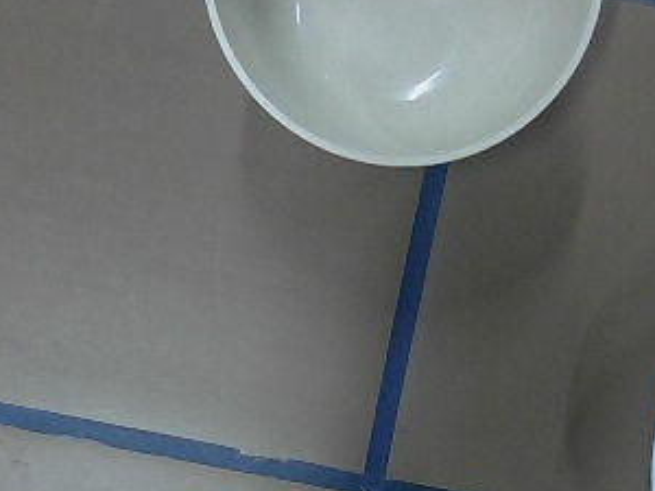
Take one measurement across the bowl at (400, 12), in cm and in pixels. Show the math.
Real size ≈ 14.5 cm
Edge pixels: (210, 17), (594, 17)
Size in the image = 594 − 210 = 384 px
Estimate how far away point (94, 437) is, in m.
0.45
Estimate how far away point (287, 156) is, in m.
0.45
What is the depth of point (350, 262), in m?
0.45
